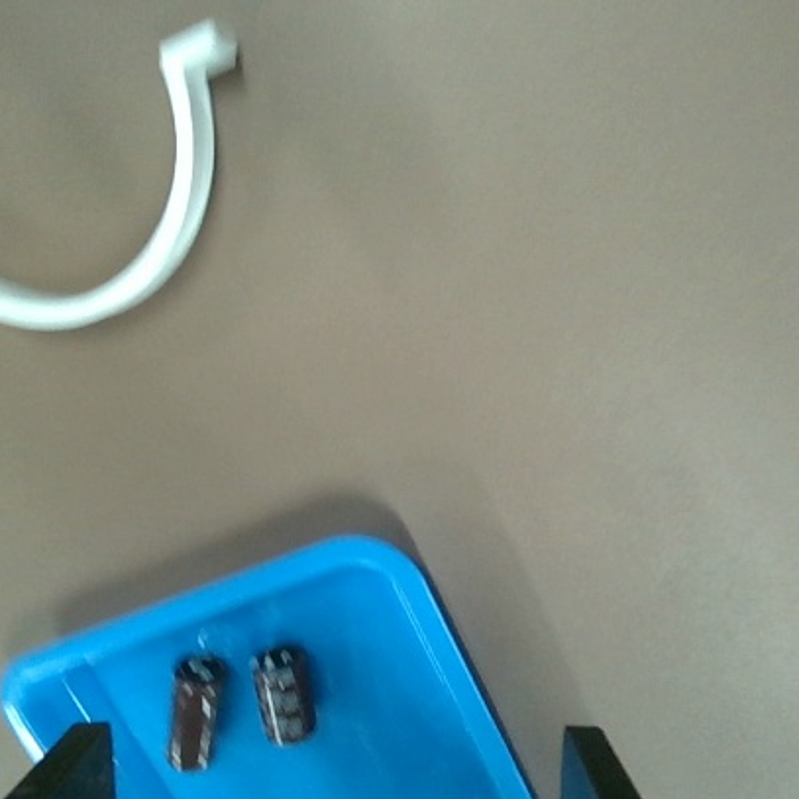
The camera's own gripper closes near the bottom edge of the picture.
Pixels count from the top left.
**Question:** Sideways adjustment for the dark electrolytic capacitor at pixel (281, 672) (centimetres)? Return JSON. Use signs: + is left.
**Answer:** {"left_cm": 4.4}

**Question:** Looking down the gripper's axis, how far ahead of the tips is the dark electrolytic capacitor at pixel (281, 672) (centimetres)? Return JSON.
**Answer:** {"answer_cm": 22.6}

